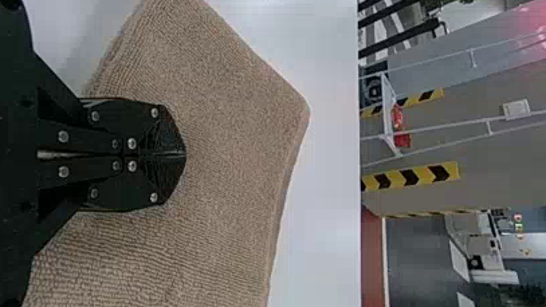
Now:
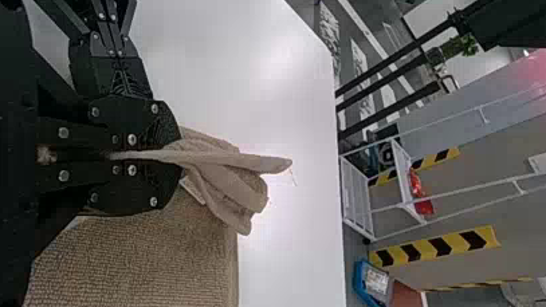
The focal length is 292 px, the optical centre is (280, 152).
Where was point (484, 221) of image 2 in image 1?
[452, 157]
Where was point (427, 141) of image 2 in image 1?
[414, 80]
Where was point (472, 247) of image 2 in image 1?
[437, 179]
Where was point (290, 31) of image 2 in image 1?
out of view
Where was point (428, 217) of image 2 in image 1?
[404, 150]
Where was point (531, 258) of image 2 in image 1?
[483, 191]
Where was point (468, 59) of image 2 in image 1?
[464, 6]
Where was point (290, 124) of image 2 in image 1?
[325, 13]
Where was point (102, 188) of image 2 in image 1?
on the gripper
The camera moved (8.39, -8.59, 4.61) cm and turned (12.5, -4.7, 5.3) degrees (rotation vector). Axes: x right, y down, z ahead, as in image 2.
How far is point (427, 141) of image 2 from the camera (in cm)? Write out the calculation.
Same point in image 1: (414, 80)
Lens distortion: small
With the camera's turn undone = (414, 80) rotated by (-12.5, 4.7, -5.3) degrees = (435, 130)
Disparity in y = 130 - 141 = -11 px
Pixels from centre = 130 - 152 = -22 px
Depth = (focal length * move down - pixels from centre * move ahead) / disparity = (292 * (-8.59) - (-22) * 4.61) / (-11) = (-2508.28 - (-101.42)) / (-11) = -2406.86 / (-11) = 218.8 cm
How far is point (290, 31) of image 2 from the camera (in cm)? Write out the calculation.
Same point in image 1: out of view, so can't triangulate
Depth: about 63.3 cm
